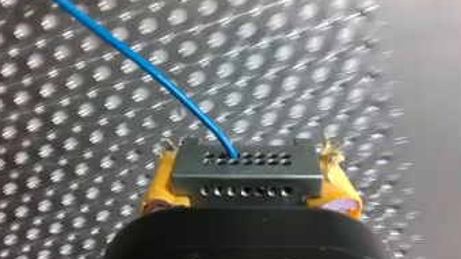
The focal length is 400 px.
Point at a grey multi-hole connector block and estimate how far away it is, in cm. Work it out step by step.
Position in the image: (273, 176)
Edges: (172, 172), (320, 172)
Size in the image = 320 - 172 = 148 px
Real size: about 4.3 cm
Depth = focal length * real size / size in the image = 400 * 4.3 / 148 = 11.6 cm
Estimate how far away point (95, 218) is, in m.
0.315
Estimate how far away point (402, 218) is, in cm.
30.7
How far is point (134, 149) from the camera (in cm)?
29.4
